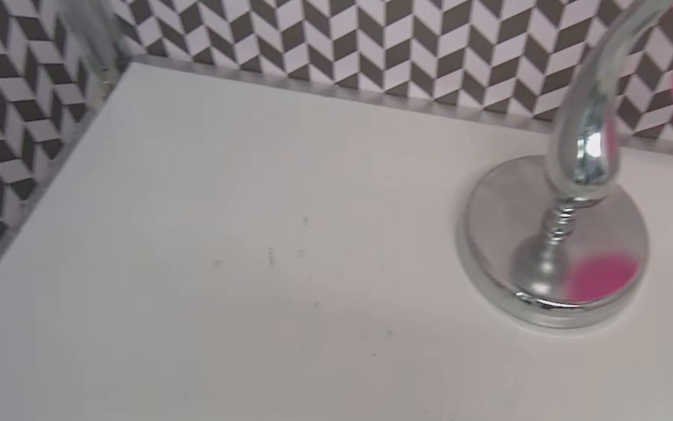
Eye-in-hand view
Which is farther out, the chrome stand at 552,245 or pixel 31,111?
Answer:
It's pixel 31,111.
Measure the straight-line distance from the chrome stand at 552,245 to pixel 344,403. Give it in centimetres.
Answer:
About 19.6 centimetres apart.
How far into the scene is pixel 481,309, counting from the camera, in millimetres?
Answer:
Pixel 481,309 sits about 365 millimetres away.
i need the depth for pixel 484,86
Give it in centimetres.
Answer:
The depth is 50.8 centimetres.
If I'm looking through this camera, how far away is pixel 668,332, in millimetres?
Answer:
It's about 342 millimetres away.
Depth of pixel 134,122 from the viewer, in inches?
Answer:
20.8 inches or so.
